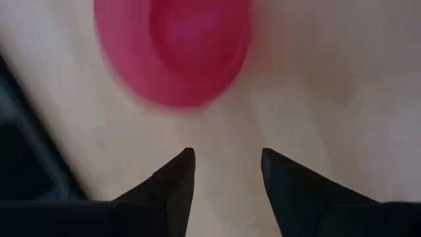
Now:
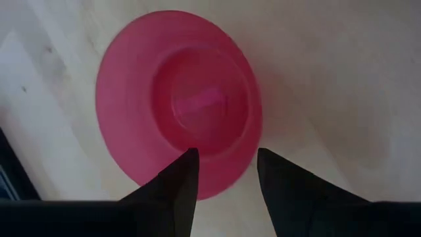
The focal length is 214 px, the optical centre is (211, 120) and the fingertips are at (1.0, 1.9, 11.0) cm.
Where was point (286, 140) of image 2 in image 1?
[266, 78]
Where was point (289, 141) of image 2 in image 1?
[269, 78]
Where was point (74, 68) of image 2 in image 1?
out of view
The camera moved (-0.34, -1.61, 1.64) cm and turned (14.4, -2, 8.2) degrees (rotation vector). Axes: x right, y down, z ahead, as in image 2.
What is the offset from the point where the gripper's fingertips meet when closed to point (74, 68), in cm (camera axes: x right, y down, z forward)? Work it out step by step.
In image 1: out of view, so can't triangulate
Estimated depth ≈ 21.5 cm
Right of the camera ≈ -14.1 cm
Down from the camera ≈ -5.3 cm
From the fingertips = (right, down, depth) - fingertips = (-14.1, -5.3, 21.5) - (1.0, 1.9, 11.0) = (-15.1, -7.2, 10.5) cm
Between the fingers? no
